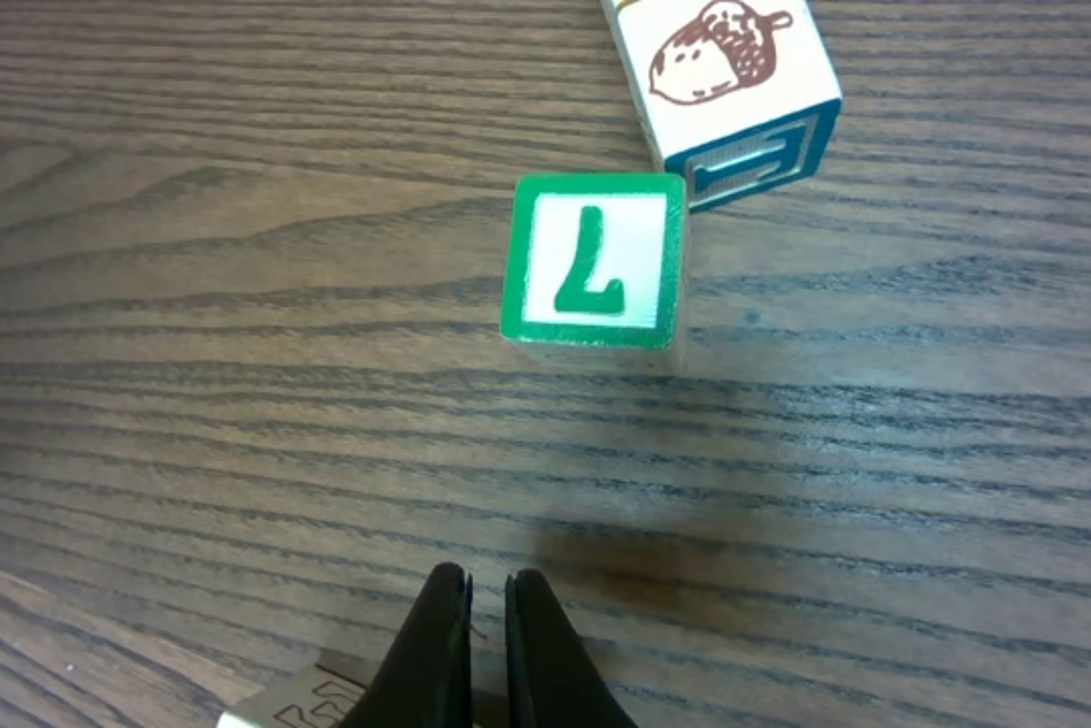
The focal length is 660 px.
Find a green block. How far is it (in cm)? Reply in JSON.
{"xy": [599, 223], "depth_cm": 11.0}
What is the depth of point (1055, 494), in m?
0.111
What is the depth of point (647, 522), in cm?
12.9
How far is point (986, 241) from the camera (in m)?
0.120
